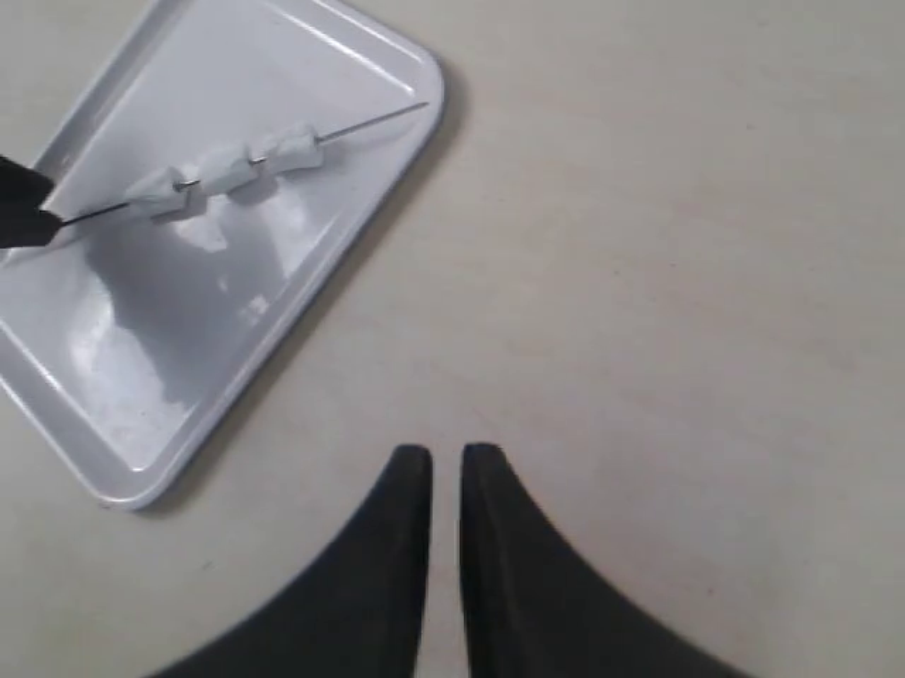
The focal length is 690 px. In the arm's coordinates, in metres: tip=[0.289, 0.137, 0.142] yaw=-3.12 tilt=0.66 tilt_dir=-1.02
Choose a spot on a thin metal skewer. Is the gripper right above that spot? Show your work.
Thin metal skewer: pixel (422, 105)
Spot straight below the gripper: (593, 475)
Offset right in the picture ≈ -0.077 m
Offset up in the picture ≈ 0.170 m
Picture right, in the arm's axes = (cos(yaw), sin(yaw)) = (cos(-3.12), sin(-3.12)) = (-1.000, -0.022)
Picture up, in the arm's axes = (-sin(yaw), cos(yaw)) = (0.022, -1.000)
Move = offset right × picture right + offset up × picture up = -0.077 × (-1.000, -0.022) + 0.170 × (0.022, -1.000) = (0.081, -0.168) m
Goal = tip + move = (0.289, 0.137) + (0.081, -0.168) = (0.370, -0.031) m
Length of the move = √(0.081² + (-0.168)²) = 0.187 m
Lined up (within 0.02 m)? 0.187 ≥ 0.02, so no
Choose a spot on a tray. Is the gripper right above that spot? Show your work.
Tray: pixel (139, 324)
Spot straight below the gripper: (593, 475)
Offset right in the picture ≈ -0.230 m
Offset up in the picture ≈ 0.070 m
Picture right, in the arm's axes = (cos(yaw), sin(yaw)) = (cos(-3.12), sin(-3.12)) = (-1.000, -0.022)
Picture up, in the arm's axes = (-sin(yaw), cos(yaw)) = (0.022, -1.000)
Move = offset right × picture right + offset up × picture up = -0.230 × (-1.000, -0.022) + 0.070 × (0.022, -1.000) = (0.232, -0.065) m
Goal = tip + move = (0.289, 0.137) + (0.232, -0.065) = (0.521, 0.072) m
Length of the move = √(0.232² + (-0.065)²) = 0.241 m
Lined up (within 0.02 m)? 0.241 ≥ 0.02, so no
